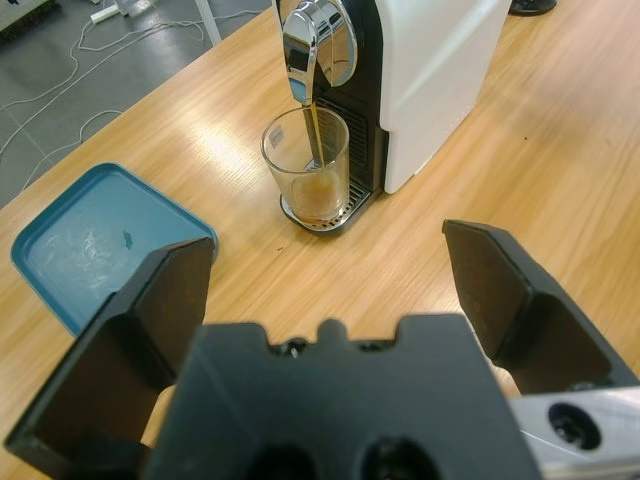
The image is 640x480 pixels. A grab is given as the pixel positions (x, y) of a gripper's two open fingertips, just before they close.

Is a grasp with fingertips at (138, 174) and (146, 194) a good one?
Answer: No

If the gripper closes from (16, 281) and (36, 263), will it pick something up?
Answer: Yes

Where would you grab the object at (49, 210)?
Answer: [[131, 199], [158, 172]]

